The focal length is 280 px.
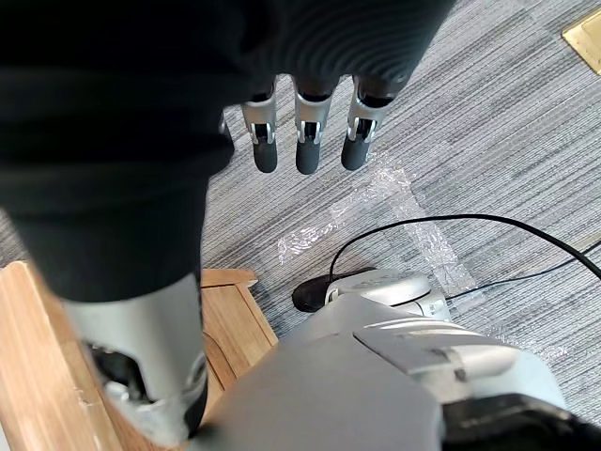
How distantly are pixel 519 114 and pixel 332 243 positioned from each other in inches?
18.59

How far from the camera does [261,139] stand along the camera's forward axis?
166 mm

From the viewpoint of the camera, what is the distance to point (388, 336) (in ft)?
0.43

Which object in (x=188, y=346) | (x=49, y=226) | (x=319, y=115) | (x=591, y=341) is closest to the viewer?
(x=49, y=226)

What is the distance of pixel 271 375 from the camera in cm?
12.8

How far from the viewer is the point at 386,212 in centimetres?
62.7

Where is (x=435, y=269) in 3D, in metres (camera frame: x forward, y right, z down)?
(0.598, 0.300, 0.069)

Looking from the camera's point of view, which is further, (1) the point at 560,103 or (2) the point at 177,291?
(1) the point at 560,103

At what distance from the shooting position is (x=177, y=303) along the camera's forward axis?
6.3cm

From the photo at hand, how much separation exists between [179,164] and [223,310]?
44.9cm

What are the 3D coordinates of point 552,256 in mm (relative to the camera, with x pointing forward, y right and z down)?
(559, 515, 39)

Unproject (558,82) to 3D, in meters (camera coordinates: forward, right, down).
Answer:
(0.575, 0.550, -0.320)

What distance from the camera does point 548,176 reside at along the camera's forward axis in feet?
1.87

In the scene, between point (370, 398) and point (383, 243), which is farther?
point (383, 243)

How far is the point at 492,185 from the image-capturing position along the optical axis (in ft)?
1.93

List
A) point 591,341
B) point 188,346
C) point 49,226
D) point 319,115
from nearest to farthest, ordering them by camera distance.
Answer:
point 49,226 < point 188,346 < point 319,115 < point 591,341

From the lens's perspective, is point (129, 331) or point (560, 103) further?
point (560, 103)

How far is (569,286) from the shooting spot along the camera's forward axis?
552 millimetres

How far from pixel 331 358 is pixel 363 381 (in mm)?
31

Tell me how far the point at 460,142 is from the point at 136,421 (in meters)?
0.71

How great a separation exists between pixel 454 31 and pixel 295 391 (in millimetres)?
815

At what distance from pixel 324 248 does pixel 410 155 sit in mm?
280

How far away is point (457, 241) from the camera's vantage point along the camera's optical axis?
594 mm
